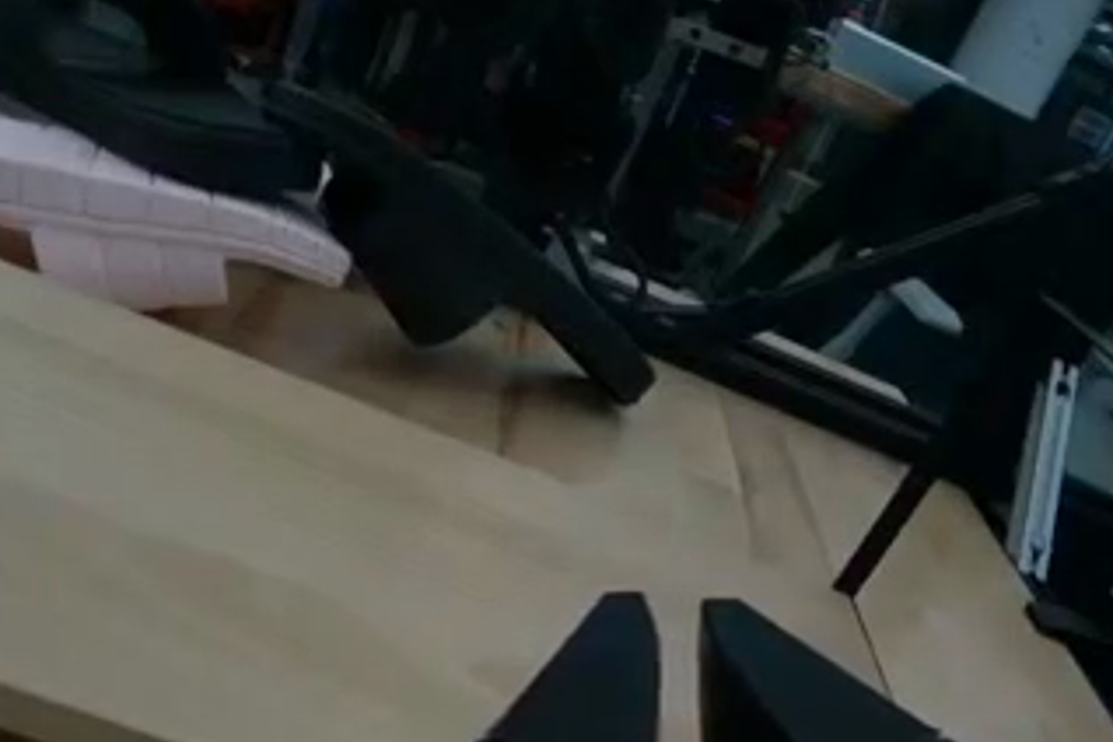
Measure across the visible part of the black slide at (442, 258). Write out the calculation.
Physical size ~ 7.1 cm
Opposite edges: (395, 316), (487, 206)
Apparent size = sqrt((487 - 395)**2 + (316 - 206)**2) = 143 px
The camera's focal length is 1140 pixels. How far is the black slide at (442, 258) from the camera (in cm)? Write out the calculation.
Distance from the camera = focal length * physical size / apparent size = 1140 * 7.1 / 143 = 56.6 cm
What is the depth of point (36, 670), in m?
0.244
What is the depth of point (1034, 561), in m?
0.708
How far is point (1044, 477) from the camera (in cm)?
73.1
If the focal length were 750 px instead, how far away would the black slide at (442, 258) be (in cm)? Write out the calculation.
Distance from the camera = focal length * physical size / apparent size = 750 * 7.1 / 143 = 37.2 cm
